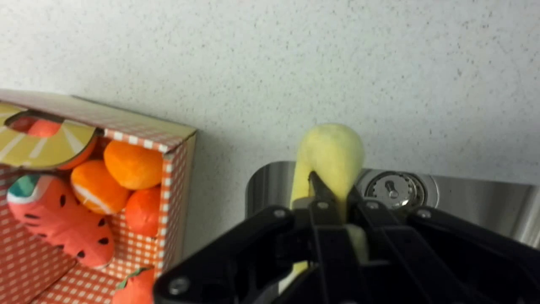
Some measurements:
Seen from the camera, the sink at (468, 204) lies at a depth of 11 inches.
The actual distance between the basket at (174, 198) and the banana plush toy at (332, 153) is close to 5 inches.
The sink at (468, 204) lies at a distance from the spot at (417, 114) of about 4 inches.
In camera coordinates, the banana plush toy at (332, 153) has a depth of 6 inches.
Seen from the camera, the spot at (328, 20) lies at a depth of 10 inches.
